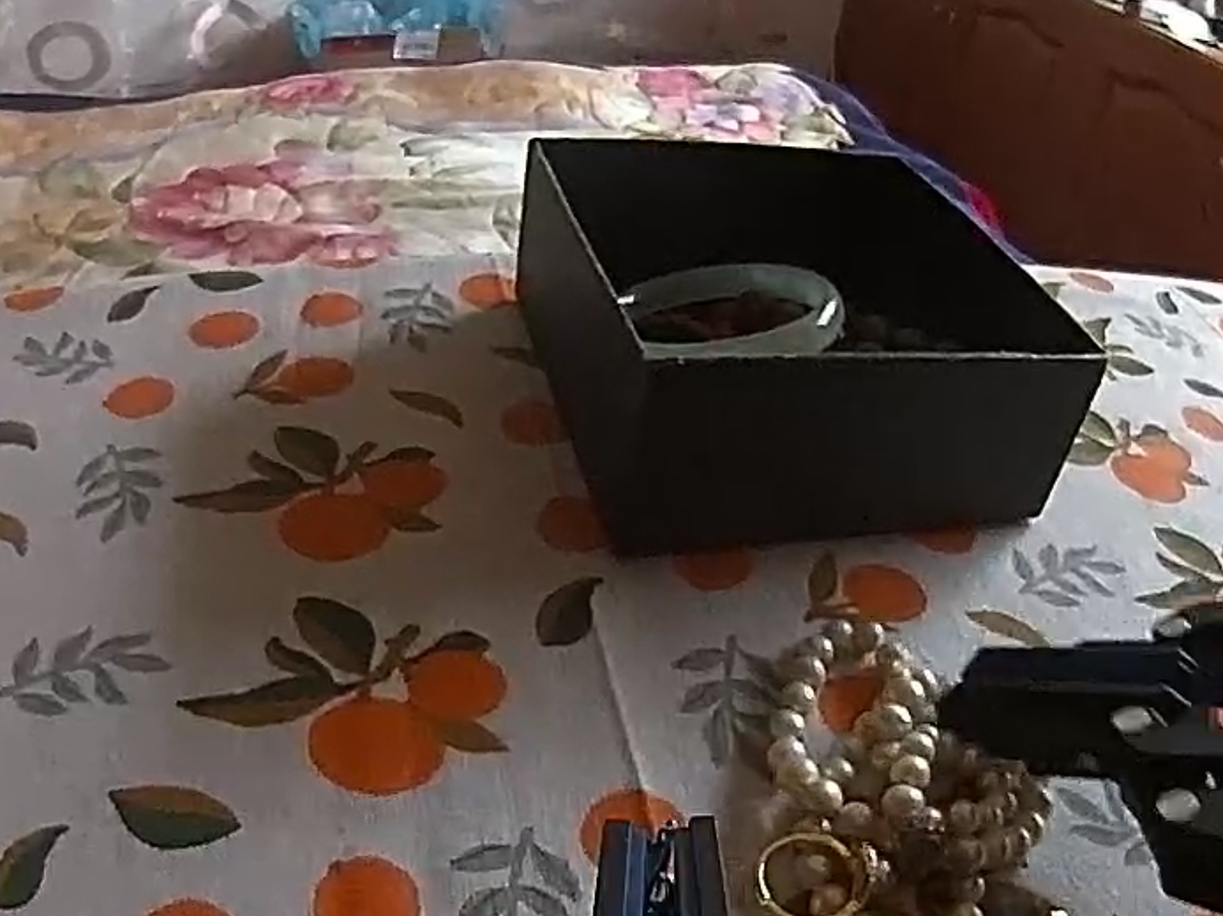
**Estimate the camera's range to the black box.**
That's 24 centimetres.

